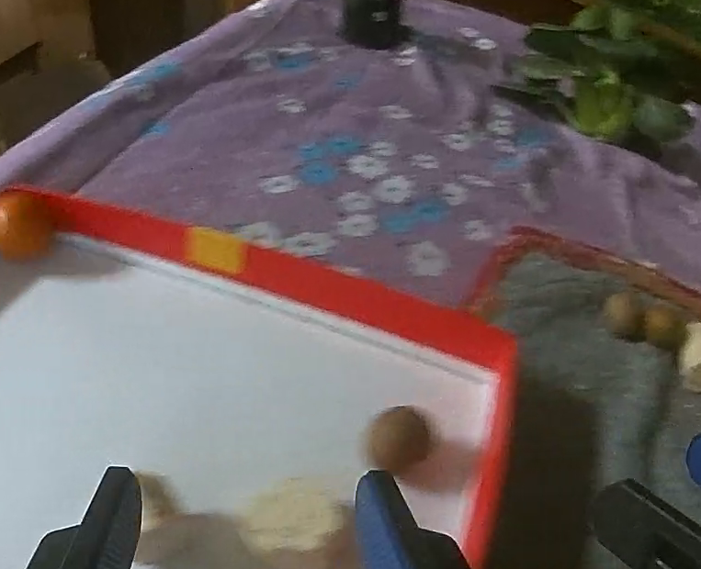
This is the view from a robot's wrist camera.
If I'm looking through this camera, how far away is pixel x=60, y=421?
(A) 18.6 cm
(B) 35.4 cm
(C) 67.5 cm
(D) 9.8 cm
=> A
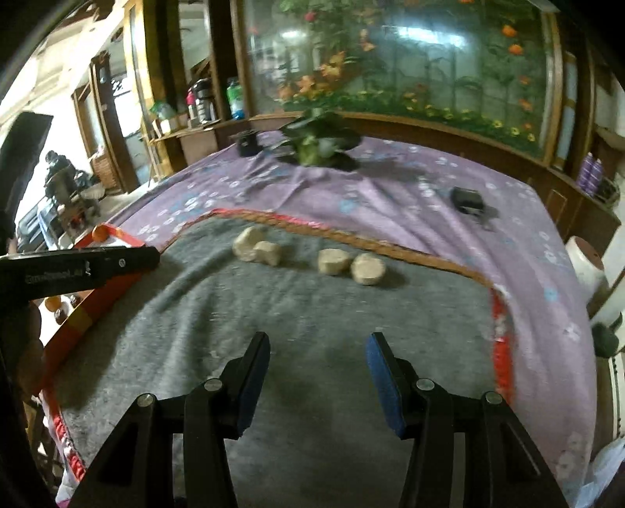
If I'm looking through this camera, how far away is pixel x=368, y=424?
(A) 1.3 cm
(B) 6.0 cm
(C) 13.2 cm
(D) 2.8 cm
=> C
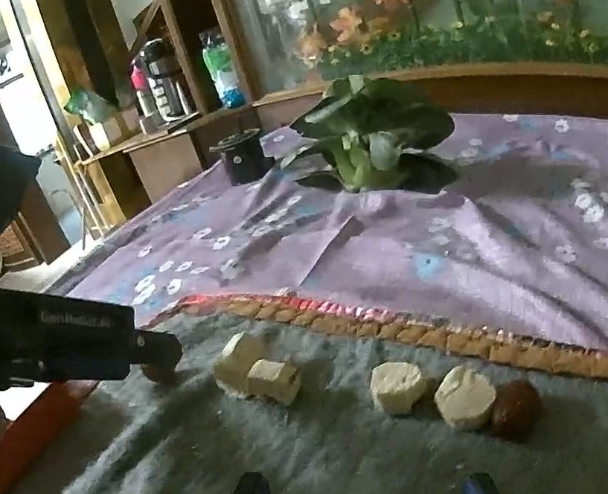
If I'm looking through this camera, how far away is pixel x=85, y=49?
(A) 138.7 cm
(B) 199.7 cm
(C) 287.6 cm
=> B
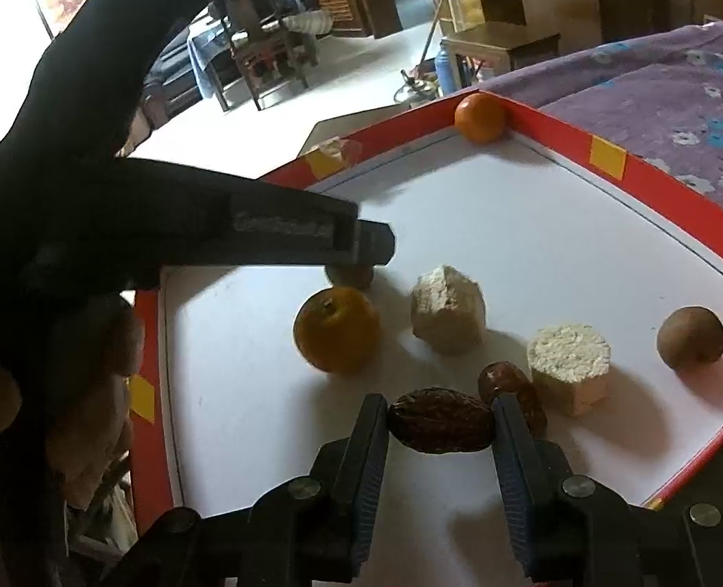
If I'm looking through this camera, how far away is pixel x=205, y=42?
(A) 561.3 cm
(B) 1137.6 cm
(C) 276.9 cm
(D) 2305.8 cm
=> C
